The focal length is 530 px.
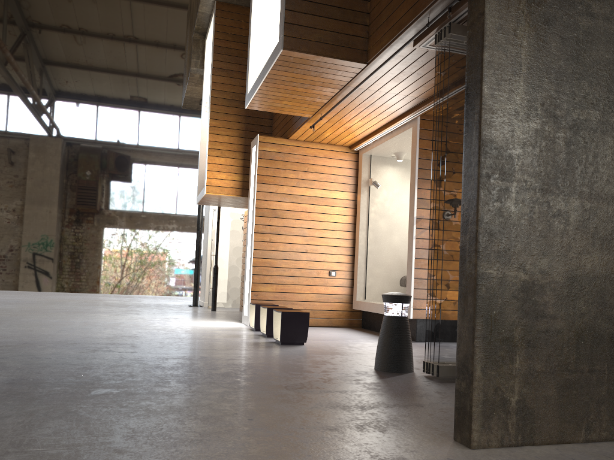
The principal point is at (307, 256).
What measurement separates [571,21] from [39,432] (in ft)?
11.0

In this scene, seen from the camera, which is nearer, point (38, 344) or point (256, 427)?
point (256, 427)

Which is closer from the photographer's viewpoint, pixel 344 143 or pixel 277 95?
pixel 277 95

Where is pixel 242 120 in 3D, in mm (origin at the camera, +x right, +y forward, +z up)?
(-1175, 9681, 2479)

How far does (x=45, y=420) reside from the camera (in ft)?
8.77

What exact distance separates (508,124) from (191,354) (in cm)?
365

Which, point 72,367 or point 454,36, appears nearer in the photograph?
point 72,367

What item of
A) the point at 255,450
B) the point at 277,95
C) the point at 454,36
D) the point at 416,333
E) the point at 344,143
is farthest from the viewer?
the point at 344,143

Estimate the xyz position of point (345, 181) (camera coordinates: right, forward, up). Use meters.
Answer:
(0.65, 8.97, 1.26)

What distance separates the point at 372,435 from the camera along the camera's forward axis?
268 cm

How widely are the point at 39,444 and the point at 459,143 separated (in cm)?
370

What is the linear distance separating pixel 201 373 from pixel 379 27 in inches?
148

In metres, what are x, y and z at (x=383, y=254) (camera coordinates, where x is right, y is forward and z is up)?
(1.29, 8.95, 0.04)

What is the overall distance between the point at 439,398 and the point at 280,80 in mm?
4098

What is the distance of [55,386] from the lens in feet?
11.3

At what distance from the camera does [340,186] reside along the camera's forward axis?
8944 mm

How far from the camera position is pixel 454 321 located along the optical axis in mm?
4403

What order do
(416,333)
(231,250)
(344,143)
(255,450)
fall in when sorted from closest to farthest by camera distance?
(255,450) → (416,333) → (344,143) → (231,250)

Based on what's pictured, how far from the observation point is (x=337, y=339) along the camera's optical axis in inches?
279

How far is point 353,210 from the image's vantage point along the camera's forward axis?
9.00m

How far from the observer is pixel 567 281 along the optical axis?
2.71m

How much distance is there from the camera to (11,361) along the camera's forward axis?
4.30 meters

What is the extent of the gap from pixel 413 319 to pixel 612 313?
454 centimetres
